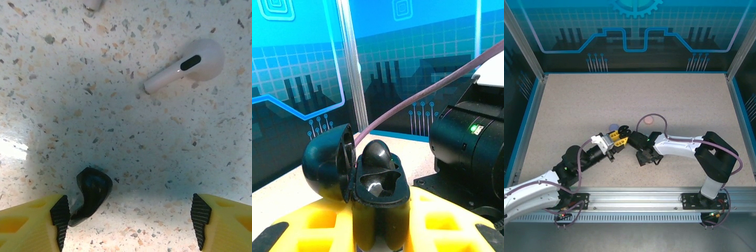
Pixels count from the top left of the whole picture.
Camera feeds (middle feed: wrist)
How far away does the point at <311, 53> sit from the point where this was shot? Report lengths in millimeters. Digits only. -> 751
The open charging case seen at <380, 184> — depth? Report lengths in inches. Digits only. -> 3.1
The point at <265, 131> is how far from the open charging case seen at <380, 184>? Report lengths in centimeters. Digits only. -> 66.9
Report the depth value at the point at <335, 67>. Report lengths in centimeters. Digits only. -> 84.6
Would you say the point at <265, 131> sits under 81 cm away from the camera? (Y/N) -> Y.
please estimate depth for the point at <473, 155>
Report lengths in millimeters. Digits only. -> 134
